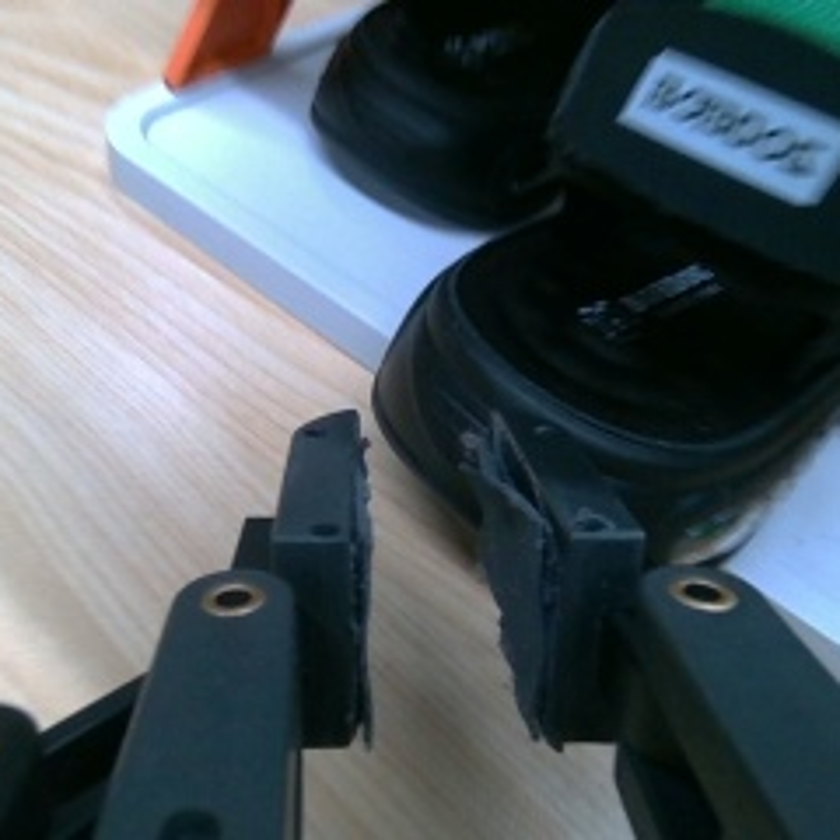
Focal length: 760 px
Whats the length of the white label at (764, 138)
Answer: 2.8 centimeters end to end.
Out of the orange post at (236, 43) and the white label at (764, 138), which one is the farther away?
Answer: the orange post
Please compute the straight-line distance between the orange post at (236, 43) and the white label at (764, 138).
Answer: It's about 17.2 centimeters.
